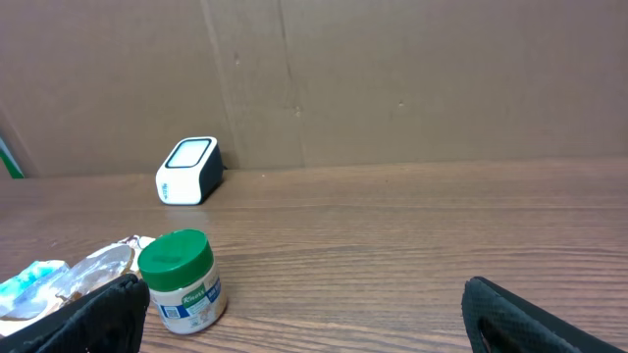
The approach depth from the fingertips to the green-lidded jar seen at 175,261 is about 0.158 m.
Seen from the wrist camera, the green-lidded jar seen at 175,261 is offset from the fingertips by 0.125 m to the left.
